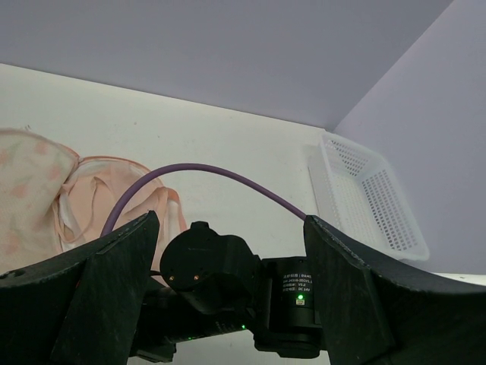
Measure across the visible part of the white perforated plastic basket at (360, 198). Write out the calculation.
Physical span ≈ 30.5 cm
Edges: (309, 167), (415, 221)
Apparent span = √((415 - 309)² + (221 - 167)²) = 119 px
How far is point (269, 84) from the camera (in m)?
0.817
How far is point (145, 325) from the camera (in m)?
0.290
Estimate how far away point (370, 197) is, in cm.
88.4
